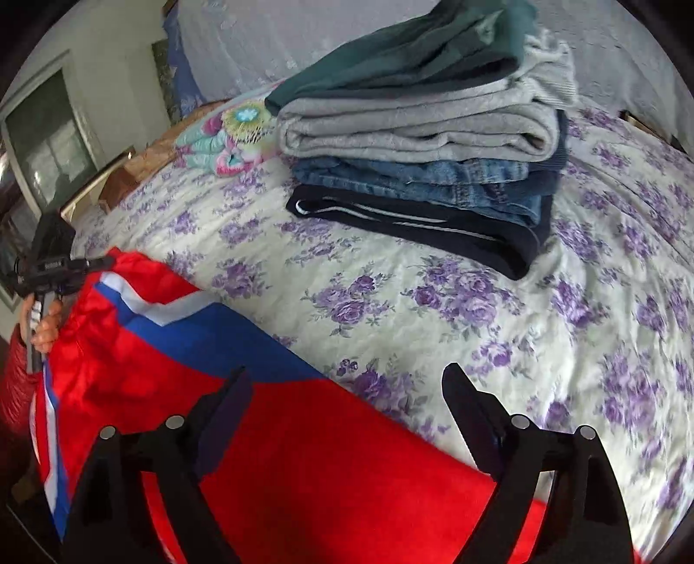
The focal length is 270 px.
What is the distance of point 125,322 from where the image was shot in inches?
7.45

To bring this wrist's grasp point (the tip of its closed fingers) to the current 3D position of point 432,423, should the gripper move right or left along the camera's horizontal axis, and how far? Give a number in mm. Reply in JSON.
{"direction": "right", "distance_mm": 42}

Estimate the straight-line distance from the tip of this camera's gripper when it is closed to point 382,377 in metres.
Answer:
0.02

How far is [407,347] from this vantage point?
15.3 centimetres

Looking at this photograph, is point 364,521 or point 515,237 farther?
point 515,237

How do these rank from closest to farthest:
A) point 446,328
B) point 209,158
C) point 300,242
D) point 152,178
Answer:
point 446,328
point 300,242
point 209,158
point 152,178

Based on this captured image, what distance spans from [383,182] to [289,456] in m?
0.21

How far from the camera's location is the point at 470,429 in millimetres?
81

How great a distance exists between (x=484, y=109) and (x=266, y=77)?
878mm

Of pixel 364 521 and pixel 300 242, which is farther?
pixel 300 242

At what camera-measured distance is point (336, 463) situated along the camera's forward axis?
0.11 metres

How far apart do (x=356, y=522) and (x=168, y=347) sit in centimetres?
18.1

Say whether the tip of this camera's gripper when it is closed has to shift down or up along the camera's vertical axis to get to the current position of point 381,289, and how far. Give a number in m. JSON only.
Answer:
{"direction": "up", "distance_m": 0.041}

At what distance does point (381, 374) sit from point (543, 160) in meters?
0.17

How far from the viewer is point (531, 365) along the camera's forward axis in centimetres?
12.9

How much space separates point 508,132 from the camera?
12.1 cm

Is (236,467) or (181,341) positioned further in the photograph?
(181,341)

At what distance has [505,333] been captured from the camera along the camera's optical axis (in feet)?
0.48

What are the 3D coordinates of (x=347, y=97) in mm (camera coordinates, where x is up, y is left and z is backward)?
(143, 1, -154)

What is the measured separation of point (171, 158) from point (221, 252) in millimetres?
591

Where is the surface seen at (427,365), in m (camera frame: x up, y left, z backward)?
(-0.039, -0.044, -0.143)

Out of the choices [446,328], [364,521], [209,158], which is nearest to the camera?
[364,521]

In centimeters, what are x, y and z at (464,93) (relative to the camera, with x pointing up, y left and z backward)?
(11.6, -6.6, -11.0)

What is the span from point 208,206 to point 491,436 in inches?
14.34

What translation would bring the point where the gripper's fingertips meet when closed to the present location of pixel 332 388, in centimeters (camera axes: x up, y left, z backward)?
(-1.2, 1.0, -0.5)

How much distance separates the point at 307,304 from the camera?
0.19 metres

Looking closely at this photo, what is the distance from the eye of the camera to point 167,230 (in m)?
0.28
